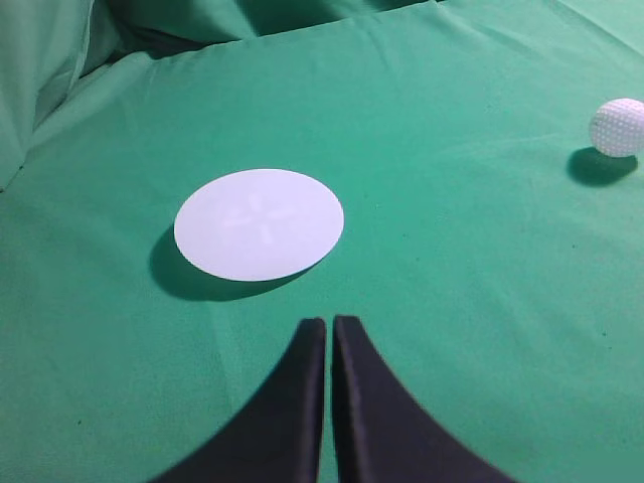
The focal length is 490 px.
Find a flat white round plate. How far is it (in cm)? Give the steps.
Location: (258, 223)
Opposite edges: (174, 225), (343, 225)
Apparent size = 343 - 174 = 169 px
Actual size ≈ 11.8 cm
Depth = focal length × actual size / apparent size = 490 × 11.8 / 169 = 34.2 cm
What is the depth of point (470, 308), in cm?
27.2
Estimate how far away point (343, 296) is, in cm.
29.2
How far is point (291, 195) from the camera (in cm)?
36.7
